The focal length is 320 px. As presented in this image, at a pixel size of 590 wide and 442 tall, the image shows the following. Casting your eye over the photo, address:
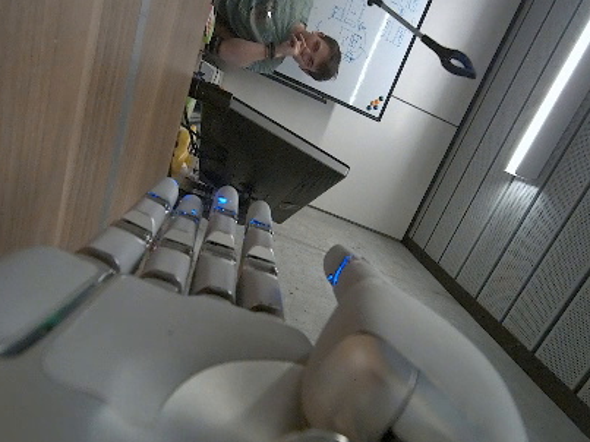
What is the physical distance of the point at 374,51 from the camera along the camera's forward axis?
199.5cm

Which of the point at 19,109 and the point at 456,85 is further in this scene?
the point at 456,85

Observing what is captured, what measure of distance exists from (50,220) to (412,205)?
247.5 centimetres

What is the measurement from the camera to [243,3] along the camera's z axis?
4.888 ft

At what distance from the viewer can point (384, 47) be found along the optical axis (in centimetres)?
199.2

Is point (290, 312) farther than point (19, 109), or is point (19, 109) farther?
point (290, 312)

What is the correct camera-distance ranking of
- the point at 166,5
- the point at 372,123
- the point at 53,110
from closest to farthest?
the point at 53,110
the point at 166,5
the point at 372,123

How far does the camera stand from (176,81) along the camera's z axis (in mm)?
442

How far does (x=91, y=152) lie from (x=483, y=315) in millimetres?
1892

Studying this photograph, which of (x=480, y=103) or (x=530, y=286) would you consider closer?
(x=530, y=286)

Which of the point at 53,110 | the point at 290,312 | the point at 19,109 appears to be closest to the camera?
the point at 19,109

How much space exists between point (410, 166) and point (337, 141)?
0.566 metres

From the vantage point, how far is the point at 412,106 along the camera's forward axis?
2.255 metres

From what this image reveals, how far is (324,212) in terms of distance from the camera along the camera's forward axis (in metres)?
2.340

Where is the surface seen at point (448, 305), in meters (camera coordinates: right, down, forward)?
(0.802, 0.408, 1.750)

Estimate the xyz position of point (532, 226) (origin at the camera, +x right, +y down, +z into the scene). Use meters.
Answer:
(1.142, 0.022, 1.633)

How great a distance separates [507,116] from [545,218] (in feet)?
2.283

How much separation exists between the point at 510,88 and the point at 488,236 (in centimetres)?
87.9

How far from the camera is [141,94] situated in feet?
1.077

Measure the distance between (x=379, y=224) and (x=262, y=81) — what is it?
1273 mm

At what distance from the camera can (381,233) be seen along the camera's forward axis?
8.227 ft

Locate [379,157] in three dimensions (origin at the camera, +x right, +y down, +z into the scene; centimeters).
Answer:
(59.5, -41.9, 233.3)

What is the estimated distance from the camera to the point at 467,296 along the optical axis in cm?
183.3
